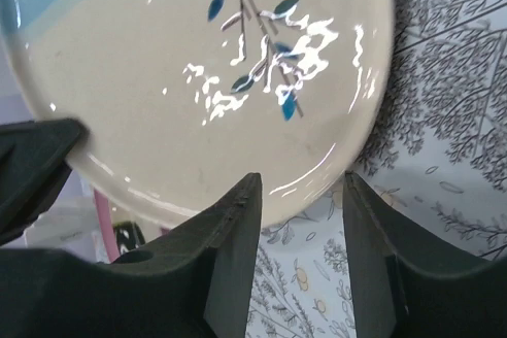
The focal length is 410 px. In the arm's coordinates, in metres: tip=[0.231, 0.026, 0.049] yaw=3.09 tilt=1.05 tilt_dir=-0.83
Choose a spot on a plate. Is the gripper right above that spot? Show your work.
Plate: pixel (205, 19)
Spot straight below the gripper: (375, 161)
Offset right in the image ~ -0.062 m
Offset up in the image ~ 0.060 m
Image right, in the arm's axes = (cos(yaw), sin(yaw)) = (cos(3.09), sin(3.09)) = (-0.999, 0.052)
Image up, in the arm's axes = (-sin(yaw), cos(yaw)) = (-0.052, -0.999)
Move = offset right * image right + offset up * image up = -0.062 * (-0.999, 0.052) + 0.060 * (-0.052, -0.999) = (0.059, -0.063) m
Goal = tip + move = (0.231, 0.026) + (0.059, -0.063) = (0.290, -0.037) m
Distance to move = sqrt(0.059**2 + (-0.063)**2) = 0.086 m
Lined up (within 0.02 m)? 0.086 >= 0.02, so no
